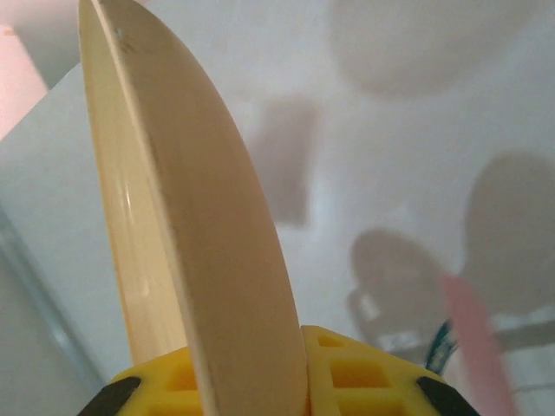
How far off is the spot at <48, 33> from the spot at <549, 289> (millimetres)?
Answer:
approx 2445 millimetres
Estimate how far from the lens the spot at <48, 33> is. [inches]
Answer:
74.5 inches, roughly.
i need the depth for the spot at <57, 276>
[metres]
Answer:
I'd say 0.775 metres.
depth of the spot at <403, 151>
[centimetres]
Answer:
Estimated at 43.2 centimetres.
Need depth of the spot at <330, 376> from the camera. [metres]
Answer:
Approximately 0.065 metres.
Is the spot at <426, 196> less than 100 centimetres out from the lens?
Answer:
yes
